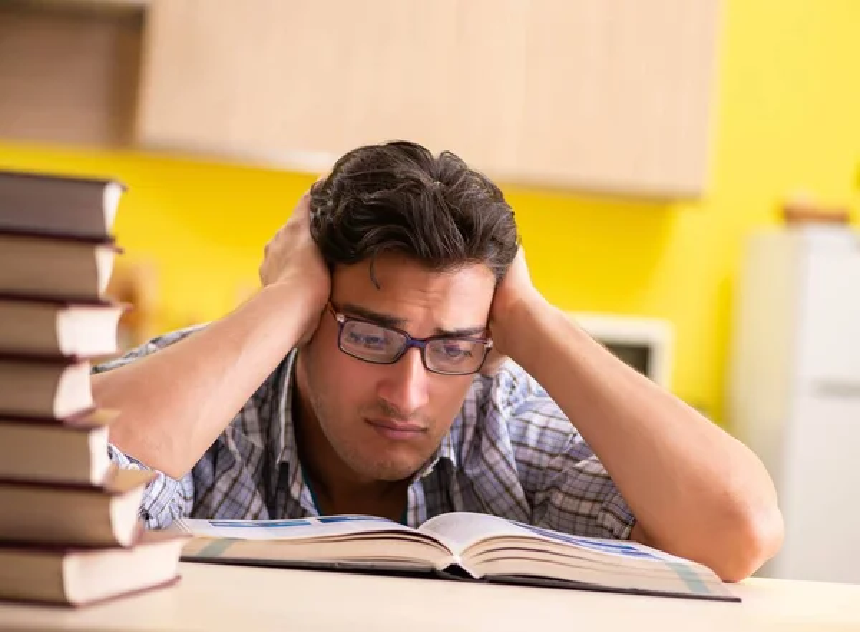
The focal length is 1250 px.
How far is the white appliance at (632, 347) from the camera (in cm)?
391.8
